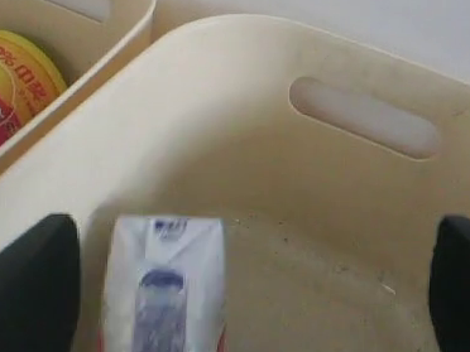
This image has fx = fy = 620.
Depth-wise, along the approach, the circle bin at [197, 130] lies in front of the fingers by 0.184 metres.
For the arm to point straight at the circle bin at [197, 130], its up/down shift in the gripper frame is 0.055 metres down.
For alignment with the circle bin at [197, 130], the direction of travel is left.
